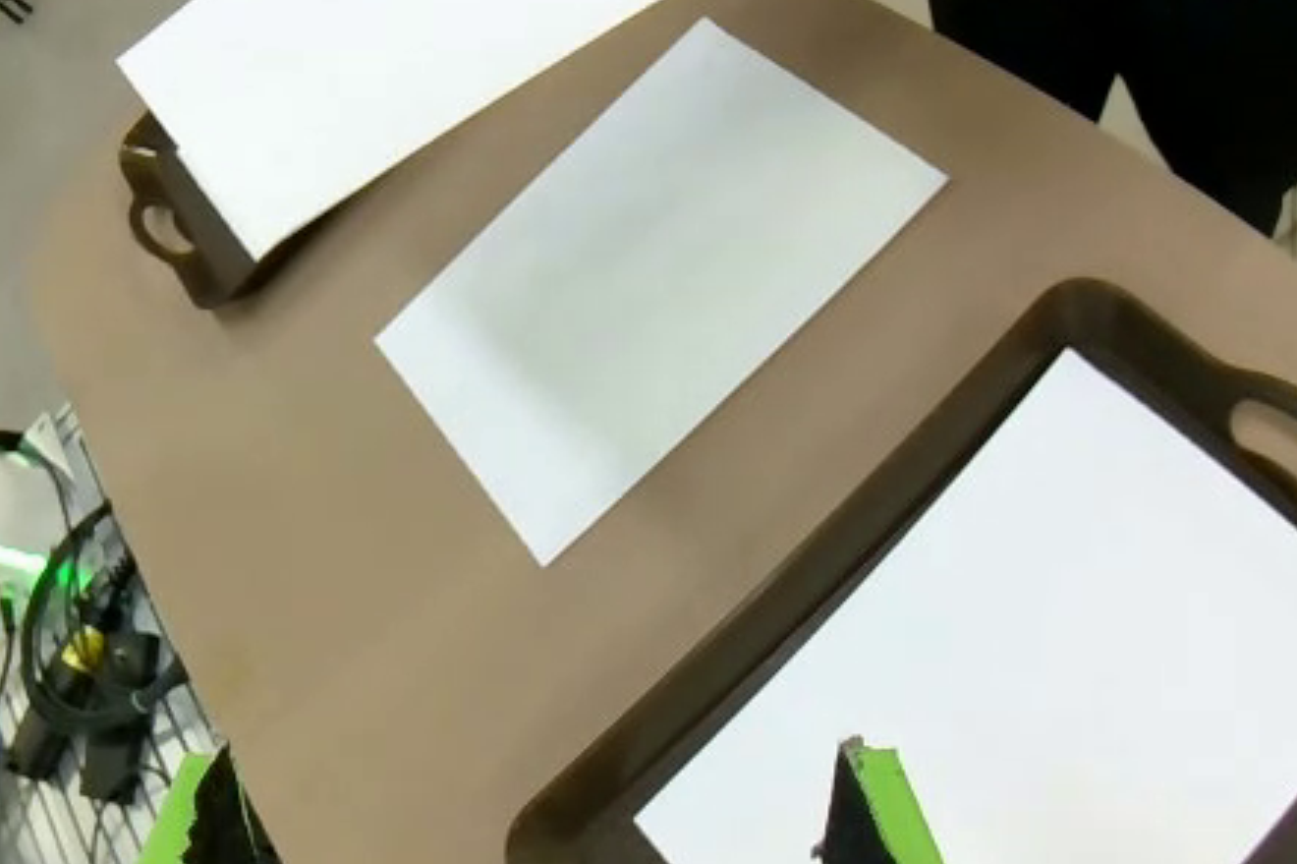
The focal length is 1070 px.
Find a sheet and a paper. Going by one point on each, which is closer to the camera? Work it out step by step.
Sheet: at (720, 199), depth ≈ 58.1 cm
Paper: at (1106, 662), depth ≈ 39.5 cm
Depths: 39.5 < 58.1
Answer: paper
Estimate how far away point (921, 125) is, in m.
0.534
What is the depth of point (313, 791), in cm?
57.5
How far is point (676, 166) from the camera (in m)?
0.605
